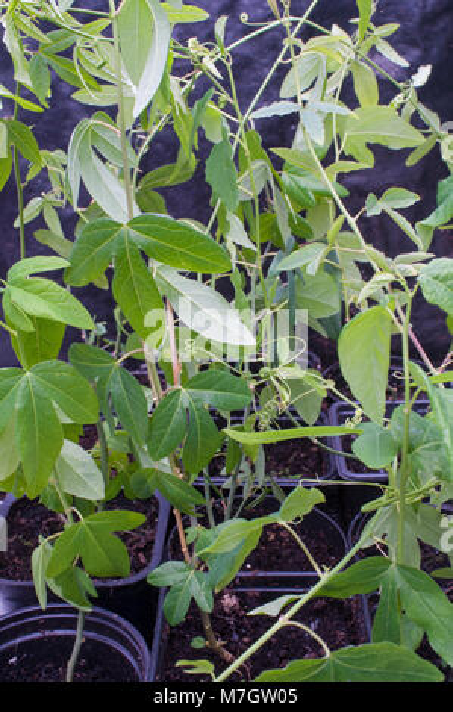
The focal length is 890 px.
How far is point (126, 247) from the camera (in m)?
0.368
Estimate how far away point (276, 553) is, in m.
0.581
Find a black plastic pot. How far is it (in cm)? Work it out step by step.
Position in the image: (237, 629)
Endpoints: (153, 640), (367, 605)
Span in pixels = sqrt((367 - 153)^2 + (640 - 605)^2) = 217 px
Actual span: about 12.4 cm
Depth = focal length * actual span / span in pixels = 890 * 12.4 / 217 = 50.9 cm
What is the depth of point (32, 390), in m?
0.381
